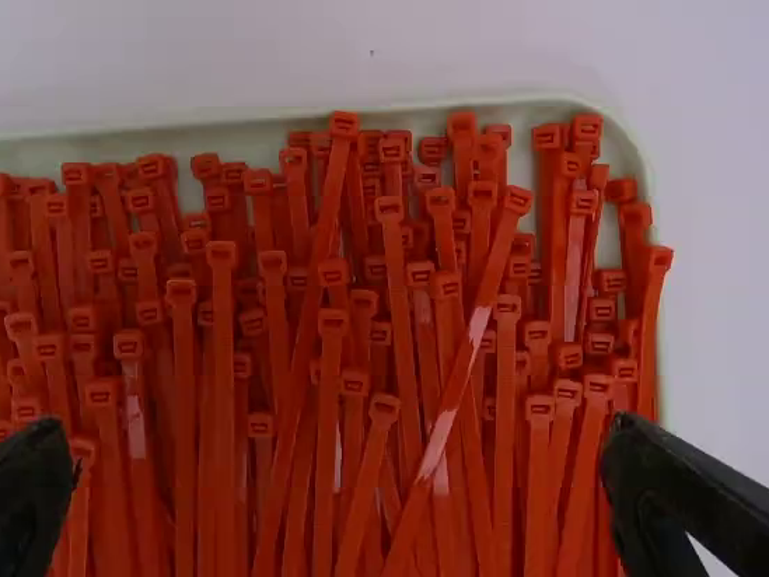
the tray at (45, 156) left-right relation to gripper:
left
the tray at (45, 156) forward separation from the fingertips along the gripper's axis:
5 inches
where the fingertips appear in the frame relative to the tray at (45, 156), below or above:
below
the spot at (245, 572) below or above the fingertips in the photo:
below
